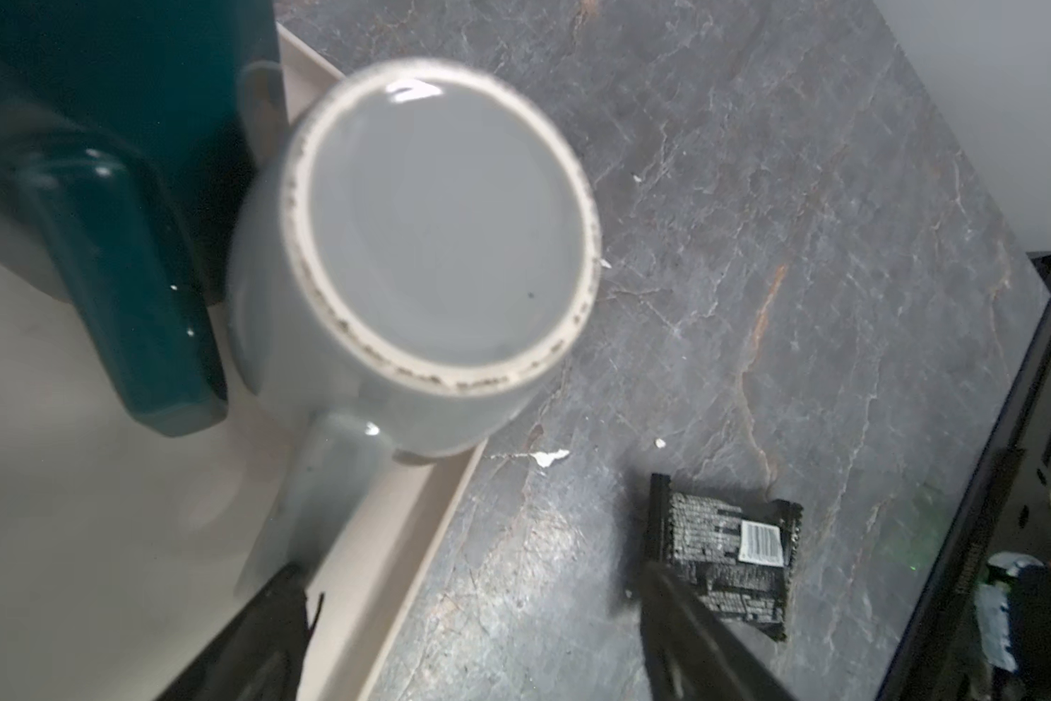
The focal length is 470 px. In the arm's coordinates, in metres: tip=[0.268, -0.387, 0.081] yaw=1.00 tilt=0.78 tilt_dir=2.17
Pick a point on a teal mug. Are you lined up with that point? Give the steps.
Teal mug: pixel (41, 41)
Going straight down, the gripper lands at: (395, 530)
Gap right in the image ≈ -0.069 m
Gap up in the image ≈ 0.072 m
Image right, in the arm's axes = (cos(yaw), sin(yaw)) = (cos(1.00), sin(1.00)) = (0.540, 0.841)
Image up, in the arm's axes = (-sin(yaw), cos(yaw)) = (-0.841, 0.540)
Move = gap right * image right + gap up * image up = -0.069 * (0.540, 0.841) + 0.072 * (-0.841, 0.540) = (-0.098, -0.019) m
New position = tip + move = (0.268, -0.387) + (-0.098, -0.019) = (0.170, -0.406) m
Length of the move = sqrt((-0.098)^2 + (-0.019)^2) = 0.100 m
Lined up (within 0.02 m)? 0.100 >= 0.02, so no
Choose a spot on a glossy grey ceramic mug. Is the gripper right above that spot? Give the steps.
Glossy grey ceramic mug: pixel (413, 265)
Going straight down, the gripper lands at: (395, 530)
Gap right in the image ≈ -0.020 m (measured parallel to the ground, though from here the point appears right of the landing spot)
Gap up in the image ≈ 0.052 m
Image right, in the arm's axes = (cos(yaw), sin(yaw)) = (cos(1.00), sin(1.00)) = (0.540, 0.841)
Image up, in the arm's axes = (-sin(yaw), cos(yaw)) = (-0.841, 0.540)
Move = gap right * image right + gap up * image up = -0.020 * (0.540, 0.841) + 0.052 * (-0.841, 0.540) = (-0.055, 0.011) m
New position = tip + move = (0.268, -0.387) + (-0.055, 0.011) = (0.213, -0.376) m
Length of the move = sqrt((-0.055)^2 + 0.011^2) = 0.056 m
Lined up (within 0.02 m)? 0.056 >= 0.02, so no
